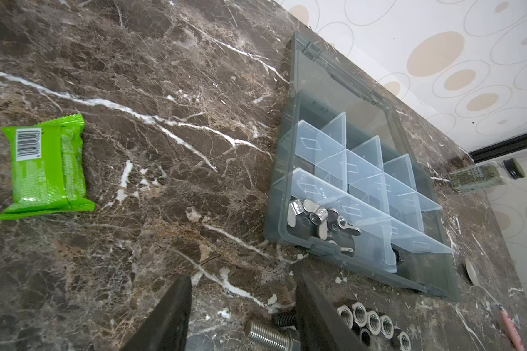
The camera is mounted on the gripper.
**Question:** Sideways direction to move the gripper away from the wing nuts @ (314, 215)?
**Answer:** left

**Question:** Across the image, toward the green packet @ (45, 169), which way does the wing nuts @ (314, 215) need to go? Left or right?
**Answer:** left

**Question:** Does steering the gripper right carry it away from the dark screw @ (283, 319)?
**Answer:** no

